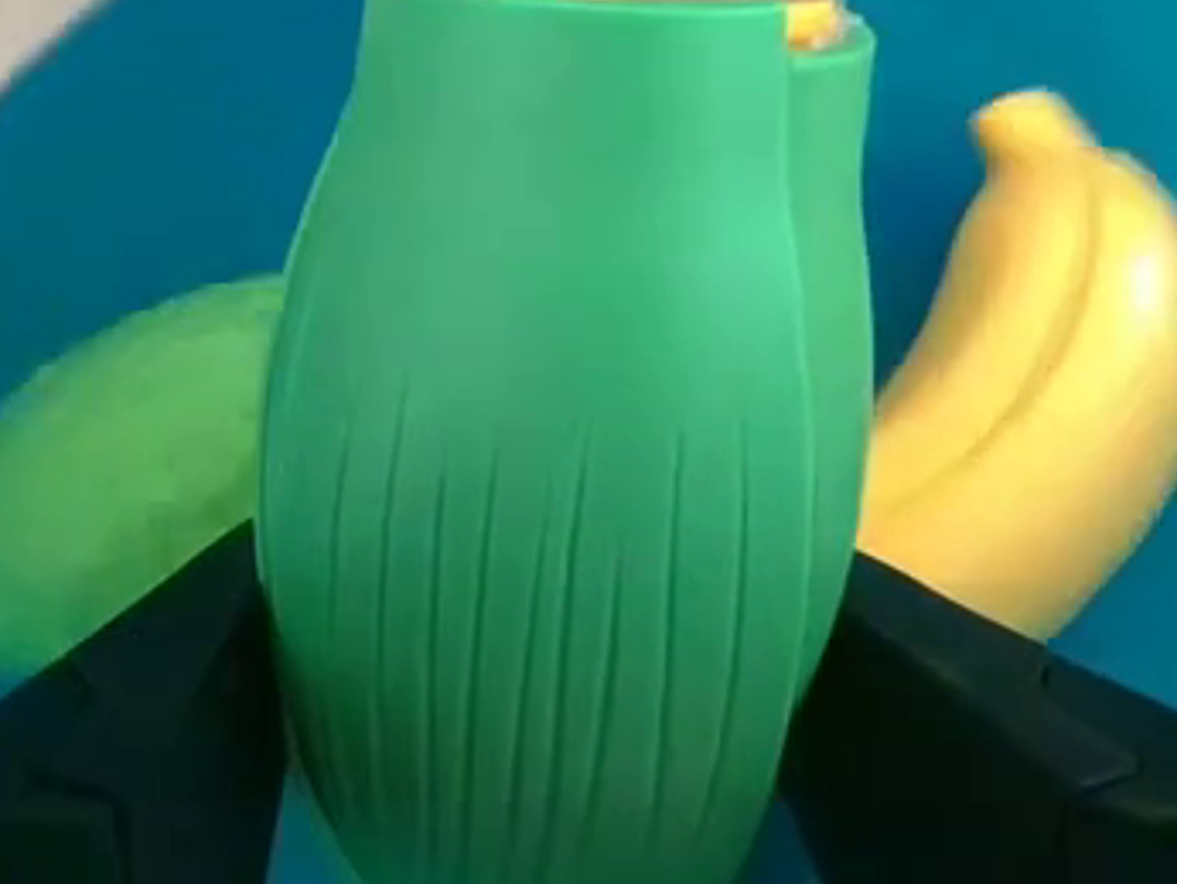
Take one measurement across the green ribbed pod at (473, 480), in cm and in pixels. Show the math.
Actual size ≈ 4.1 cm
Endpoints: (264, 462), (855, 515)
Apparent size = √((855 - 264)² + (515 - 462)²) = 593 px
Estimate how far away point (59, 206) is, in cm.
12.8
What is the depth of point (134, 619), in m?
0.08
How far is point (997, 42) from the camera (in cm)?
16.8
